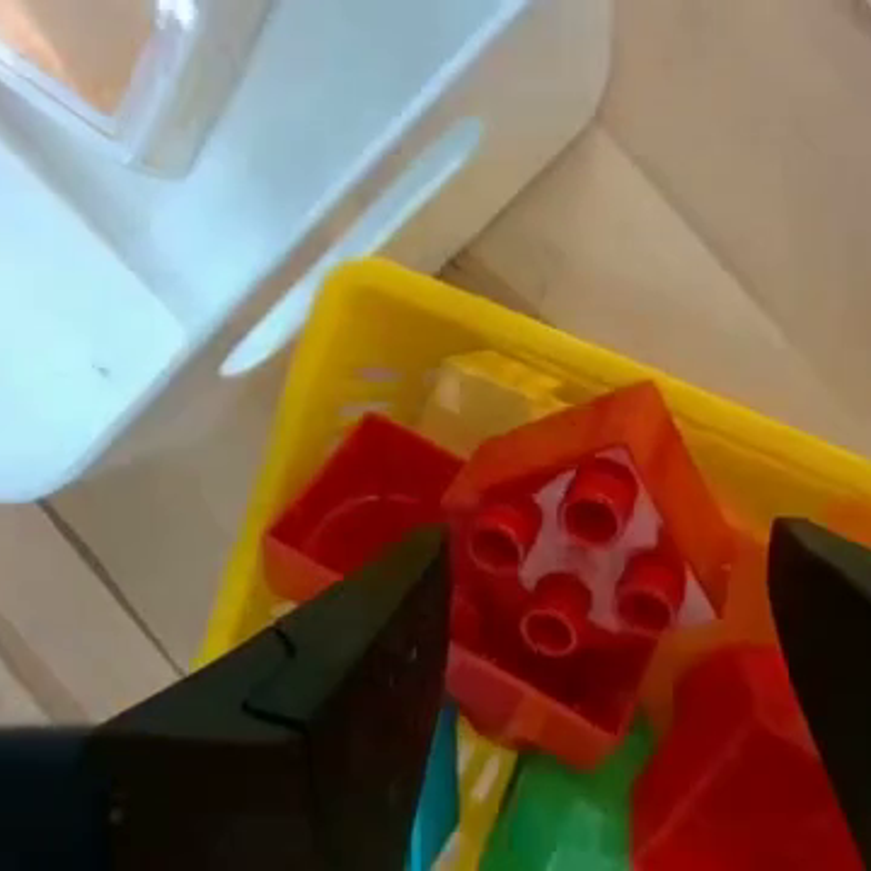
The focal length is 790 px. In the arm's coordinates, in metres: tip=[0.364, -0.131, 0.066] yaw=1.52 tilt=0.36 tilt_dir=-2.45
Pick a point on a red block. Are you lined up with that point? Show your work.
Red block: at (371, 497)
Spot straight below the gripper: (629, 565)
Error right in the picture ≈ -0.043 m
Error up in the picture ≈ 0.006 m
Picture right, in the arm's axes = (cos(yaw), sin(yaw)) = (cos(1.52), sin(1.52)) = (0.051, 0.999)
Picture up, in the arm's axes = (-sin(yaw), cos(yaw)) = (-0.999, 0.051)
Move = error right * picture right + error up * picture up = -0.043 * (0.051, 0.999) + 0.006 * (-0.999, 0.051) = (-0.008, -0.043) m
Target = tip + move = (0.364, -0.131) + (-0.008, -0.043) = (0.356, -0.174) m
Length of the move = sqrt((-0.008)^2 + (-0.043)^2) = 0.044 m
Lined up (within 0.02 m)? 0.044 >= 0.02, so no
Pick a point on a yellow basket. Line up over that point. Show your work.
Yellow basket: at (393, 322)
Spot straight below the gripper: (629, 565)
Error right in the picture ≈ -0.043 m
Error up in the picture ≈ 0.034 m
Picture right, in the arm's axes = (cos(yaw), sin(yaw)) = (cos(1.52), sin(1.52)) = (0.051, 0.999)
Picture up, in the arm's axes = (-sin(yaw), cos(yaw)) = (-0.999, 0.051)
Move = error right * picture right + error up * picture up = -0.043 * (0.051, 0.999) + 0.034 * (-0.999, 0.051) = (-0.036, -0.041) m
Target = tip + move = (0.364, -0.131) + (-0.036, -0.041) = (0.328, -0.172) m
Length of the move = sqrt((-0.036)^2 + (-0.041)^2) = 0.055 m
Lined up already (within 0.02 m)? 0.055 >= 0.02, so no
